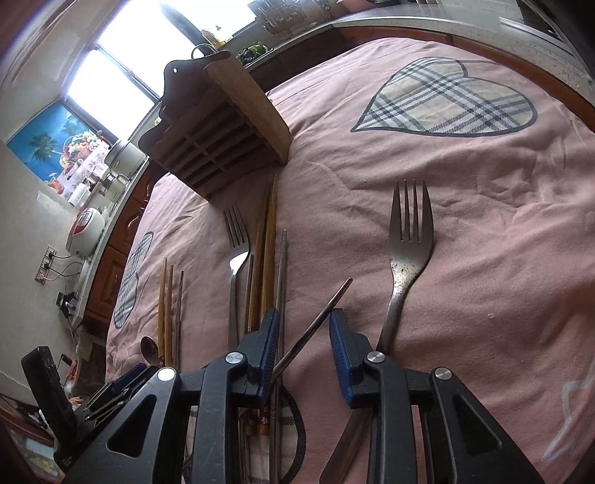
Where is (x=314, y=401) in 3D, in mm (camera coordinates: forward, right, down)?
(108, 7, 80)

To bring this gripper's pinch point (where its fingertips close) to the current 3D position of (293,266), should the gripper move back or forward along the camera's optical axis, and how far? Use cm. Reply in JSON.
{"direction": "forward", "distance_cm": 3.1}

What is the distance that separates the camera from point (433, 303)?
0.322ft

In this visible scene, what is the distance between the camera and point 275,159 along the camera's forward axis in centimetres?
23.3

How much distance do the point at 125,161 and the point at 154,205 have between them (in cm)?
128.9

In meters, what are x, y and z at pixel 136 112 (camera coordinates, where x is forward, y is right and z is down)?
(1.443, -1.599, -1.376)

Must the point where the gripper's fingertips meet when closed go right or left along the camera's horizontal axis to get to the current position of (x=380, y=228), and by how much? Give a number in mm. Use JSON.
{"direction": "right", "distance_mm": 48}

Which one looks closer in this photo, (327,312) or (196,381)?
(196,381)

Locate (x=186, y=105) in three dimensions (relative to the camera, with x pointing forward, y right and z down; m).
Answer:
(0.182, -0.123, -0.160)

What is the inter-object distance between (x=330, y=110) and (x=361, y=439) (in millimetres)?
318

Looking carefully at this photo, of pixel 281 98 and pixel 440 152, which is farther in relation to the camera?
pixel 281 98

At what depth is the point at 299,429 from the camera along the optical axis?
0.10 metres

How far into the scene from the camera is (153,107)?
1443mm

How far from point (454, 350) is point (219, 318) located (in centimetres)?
16.8

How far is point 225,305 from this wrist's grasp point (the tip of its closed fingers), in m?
0.08

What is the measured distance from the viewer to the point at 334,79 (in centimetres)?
29.5

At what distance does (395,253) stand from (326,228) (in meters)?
0.06

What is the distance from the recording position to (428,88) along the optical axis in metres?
0.17

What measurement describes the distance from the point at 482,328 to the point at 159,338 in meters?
0.28

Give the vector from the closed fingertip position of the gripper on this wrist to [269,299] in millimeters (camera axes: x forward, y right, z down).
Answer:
(25, -24, -6)

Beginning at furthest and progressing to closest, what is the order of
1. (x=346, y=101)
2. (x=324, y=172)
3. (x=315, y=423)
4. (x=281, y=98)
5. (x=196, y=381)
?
(x=281, y=98) → (x=346, y=101) → (x=324, y=172) → (x=315, y=423) → (x=196, y=381)

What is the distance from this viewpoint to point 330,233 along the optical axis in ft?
0.51

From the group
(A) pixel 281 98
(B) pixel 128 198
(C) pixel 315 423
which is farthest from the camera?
(B) pixel 128 198

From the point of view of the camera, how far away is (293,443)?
10.0cm

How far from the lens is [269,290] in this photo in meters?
0.16

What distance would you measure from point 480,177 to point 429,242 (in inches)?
2.43

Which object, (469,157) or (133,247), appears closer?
(469,157)
